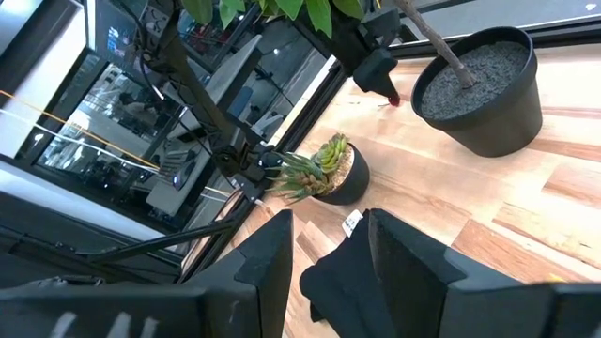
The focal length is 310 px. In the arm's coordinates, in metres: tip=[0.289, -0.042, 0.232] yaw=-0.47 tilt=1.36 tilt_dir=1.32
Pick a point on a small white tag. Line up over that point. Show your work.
Small white tag: pixel (355, 216)
Going straight down, the gripper lands: below the picture
Gap right in the picture: about -0.141 m
Gap up in the picture: about 0.242 m
Picture right, in the arm's axes = (cos(yaw), sin(yaw)) = (cos(-0.47), sin(-0.47)) = (0.892, -0.453)
Picture up, in the arm's axes = (-sin(yaw), cos(yaw)) = (0.453, 0.892)
Move = gap right * picture right + gap up * picture up = -0.141 * (0.892, -0.453) + 0.242 * (0.453, 0.892) = (-0.016, 0.280) m
New position = tip + move = (0.289, -0.042) + (-0.016, 0.280) = (0.273, 0.238) m
Length of the move = sqrt((-0.016)^2 + 0.280^2) = 0.280 m
Lined up before the move (within 0.02 m)? 0.280 >= 0.02, so no
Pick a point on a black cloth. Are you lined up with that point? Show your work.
Black cloth: pixel (339, 282)
Going straight down, the gripper lands: below the picture
Gap right in the picture: about -0.174 m
Gap up in the picture: about 0.143 m
Picture right, in the arm's axes = (cos(yaw), sin(yaw)) = (cos(-0.47), sin(-0.47)) = (0.892, -0.453)
Picture up, in the arm's axes = (-sin(yaw), cos(yaw)) = (0.453, 0.892)
Move = gap right * picture right + gap up * picture up = -0.174 * (0.892, -0.453) + 0.143 * (0.453, 0.892) = (-0.090, 0.206) m
New position = tip + move = (0.289, -0.042) + (-0.090, 0.206) = (0.199, 0.164) m
Length of the move = sqrt((-0.090)^2 + 0.206^2) = 0.225 m
Lined up (within 0.02 m)? 0.225 >= 0.02, so no
